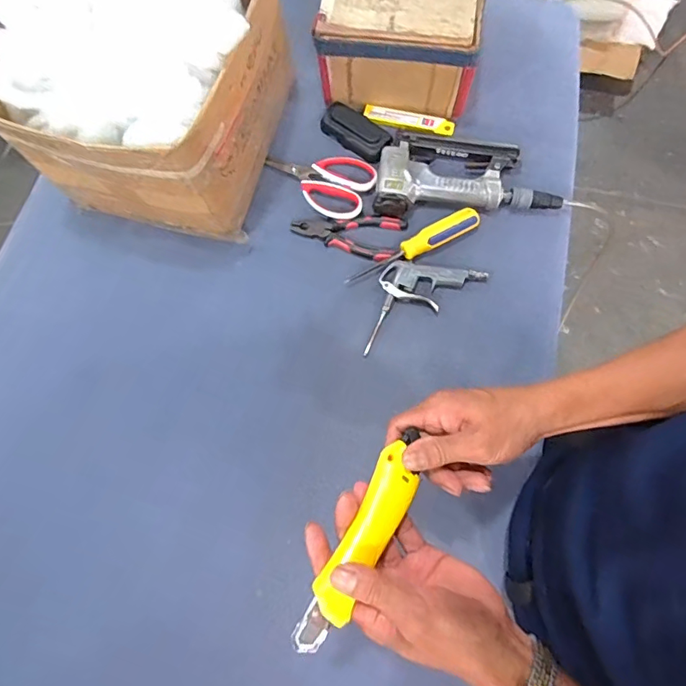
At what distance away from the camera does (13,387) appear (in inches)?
24.85

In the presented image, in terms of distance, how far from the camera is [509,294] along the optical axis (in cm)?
63.4

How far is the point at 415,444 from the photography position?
38.3 cm

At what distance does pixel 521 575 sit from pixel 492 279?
352mm

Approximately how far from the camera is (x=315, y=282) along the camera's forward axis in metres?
0.637

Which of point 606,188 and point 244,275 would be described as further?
point 606,188

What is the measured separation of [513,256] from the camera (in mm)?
646

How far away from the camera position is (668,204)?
146.9 cm

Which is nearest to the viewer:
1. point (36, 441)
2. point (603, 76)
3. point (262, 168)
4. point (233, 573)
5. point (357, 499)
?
point (357, 499)

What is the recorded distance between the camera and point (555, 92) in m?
0.720

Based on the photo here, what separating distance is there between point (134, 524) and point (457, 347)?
434 mm

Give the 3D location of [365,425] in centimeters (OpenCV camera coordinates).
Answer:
(2.8, 9.9, 59.3)

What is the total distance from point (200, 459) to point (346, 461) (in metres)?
0.177

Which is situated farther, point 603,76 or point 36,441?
point 603,76

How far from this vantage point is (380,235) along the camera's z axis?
0.652 meters

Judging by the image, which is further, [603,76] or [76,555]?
[603,76]

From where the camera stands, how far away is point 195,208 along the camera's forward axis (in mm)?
574

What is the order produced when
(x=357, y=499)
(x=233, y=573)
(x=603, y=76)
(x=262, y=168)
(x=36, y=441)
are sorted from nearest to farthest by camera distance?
(x=357, y=499) < (x=233, y=573) < (x=36, y=441) < (x=262, y=168) < (x=603, y=76)

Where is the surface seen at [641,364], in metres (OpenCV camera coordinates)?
(0.230, 0.016, 0.362)

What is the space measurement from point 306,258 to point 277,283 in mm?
52

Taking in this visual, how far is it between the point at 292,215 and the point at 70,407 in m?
0.374

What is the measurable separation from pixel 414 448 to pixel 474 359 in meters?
0.259

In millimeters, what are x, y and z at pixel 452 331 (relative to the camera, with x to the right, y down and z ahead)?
(142, -15, 617)
